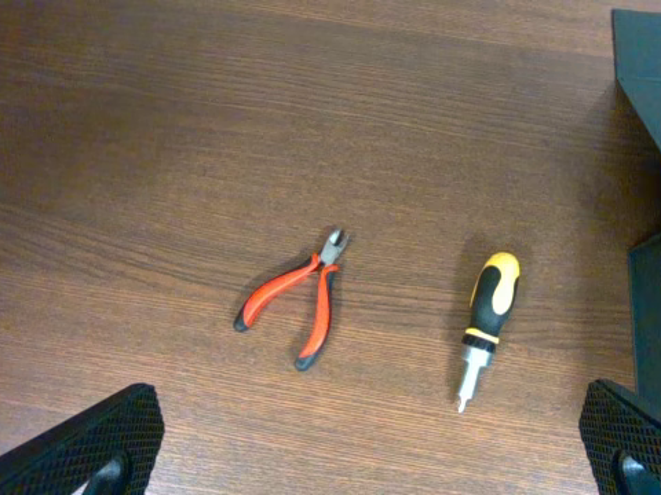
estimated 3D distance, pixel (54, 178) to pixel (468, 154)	353 millimeters.
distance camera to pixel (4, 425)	345 millimeters.
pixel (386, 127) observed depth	389 millimeters.
